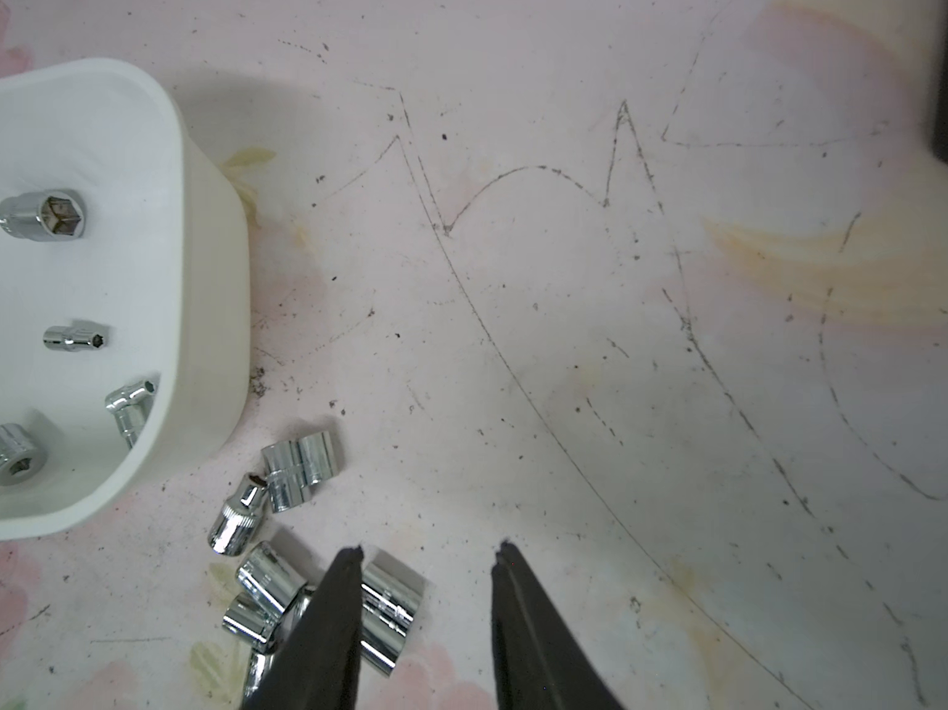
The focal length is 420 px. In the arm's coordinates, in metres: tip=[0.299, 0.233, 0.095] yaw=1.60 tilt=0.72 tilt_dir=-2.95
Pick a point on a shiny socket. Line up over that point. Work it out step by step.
Shiny socket: pixel (6, 452)
Spot straight below the gripper: (452, 513)
Gap right in the picture ≈ -0.205 m
Gap up in the picture ≈ 0.022 m
Picture right, in the arm's axes = (cos(yaw), sin(yaw)) = (cos(1.60), sin(1.60)) = (-0.029, 1.000)
Picture up, in the arm's axes = (-sin(yaw), cos(yaw)) = (-1.000, -0.029)
Move = gap right · picture right + gap up · picture up = -0.205 · (-0.029, 1.000) + 0.022 · (-1.000, -0.029) = (-0.016, -0.206) m
Goal = tip + move = (0.299, 0.233) + (-0.016, -0.206) = (0.283, 0.027) m
Distance to move = √((-0.016)² + (-0.206)²) = 0.207 m
Lined up before moving (within 0.02 m)? 0.207 ≥ 0.02, so no
